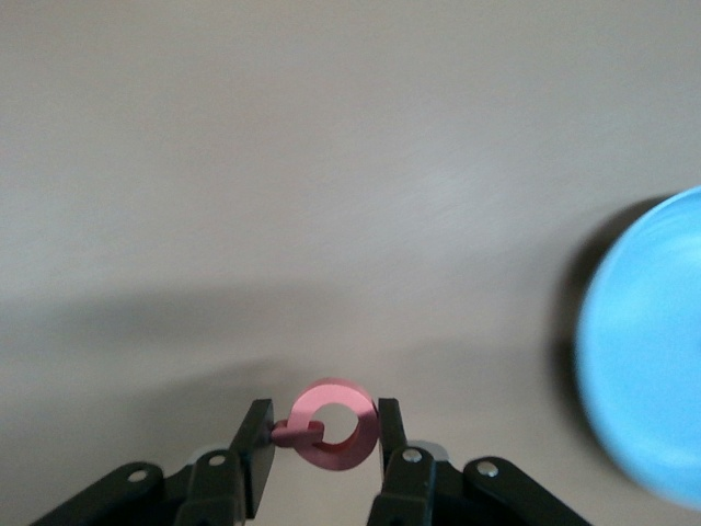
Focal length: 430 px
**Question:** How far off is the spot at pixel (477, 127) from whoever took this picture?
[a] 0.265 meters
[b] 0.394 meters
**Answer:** [a] 0.265 meters

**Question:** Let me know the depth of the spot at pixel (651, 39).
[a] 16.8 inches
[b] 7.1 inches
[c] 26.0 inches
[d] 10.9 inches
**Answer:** [d] 10.9 inches

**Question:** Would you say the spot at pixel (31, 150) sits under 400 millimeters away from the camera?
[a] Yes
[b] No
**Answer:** [a] Yes

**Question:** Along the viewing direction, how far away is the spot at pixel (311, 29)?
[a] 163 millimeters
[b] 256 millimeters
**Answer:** [b] 256 millimeters

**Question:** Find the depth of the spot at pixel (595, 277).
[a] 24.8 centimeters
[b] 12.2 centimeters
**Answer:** [a] 24.8 centimeters

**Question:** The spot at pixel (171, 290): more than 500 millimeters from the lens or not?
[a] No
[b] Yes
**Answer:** [a] No

